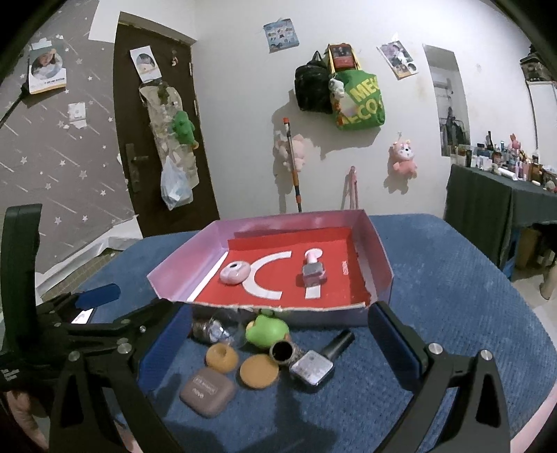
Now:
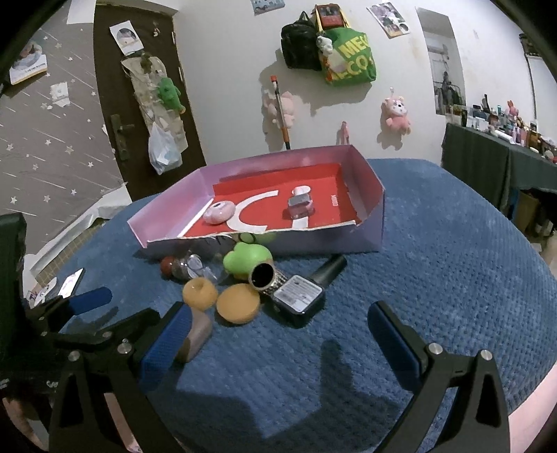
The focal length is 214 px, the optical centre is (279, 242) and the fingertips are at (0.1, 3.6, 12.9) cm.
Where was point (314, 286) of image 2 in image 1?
[326, 362]
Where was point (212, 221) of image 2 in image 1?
[229, 281]
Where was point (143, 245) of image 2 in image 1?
[160, 296]
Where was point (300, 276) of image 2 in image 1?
[314, 352]
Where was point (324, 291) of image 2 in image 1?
[334, 365]
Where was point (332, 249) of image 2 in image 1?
[342, 323]
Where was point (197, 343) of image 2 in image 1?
[222, 403]
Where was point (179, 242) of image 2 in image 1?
[200, 307]
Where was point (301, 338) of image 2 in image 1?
[313, 402]
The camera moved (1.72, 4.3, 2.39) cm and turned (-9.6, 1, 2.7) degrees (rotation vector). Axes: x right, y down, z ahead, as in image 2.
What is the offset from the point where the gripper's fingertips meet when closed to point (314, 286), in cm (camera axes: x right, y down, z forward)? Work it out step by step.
In image 1: (326, 362)
Lens distortion: too large to triangulate
Estimated depth ≈ 16.3 cm
Right of the camera ≈ 2.8 cm
Down from the camera ≈ 3.5 cm
From the fingertips = (right, down, depth) - fingertips = (2.8, 3.5, 16.3) - (0.1, 3.6, 12.9) = (2.7, -0.1, 3.4) cm
Would closing now pinch that exact spot? no
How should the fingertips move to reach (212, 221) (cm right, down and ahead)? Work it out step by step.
In image 1: (229, 281)
Lens distortion: too large to triangulate
Estimated depth ≈ 31.6 cm
Right of the camera ≈ -10.2 cm
Down from the camera ≈ -3.3 cm
From the fingertips = (right, down, depth) - fingertips = (-10.2, -3.3, 31.6) - (0.1, 3.6, 12.9) = (-10.3, -6.9, 18.7) cm
Would closing now pinch that exact spot? no
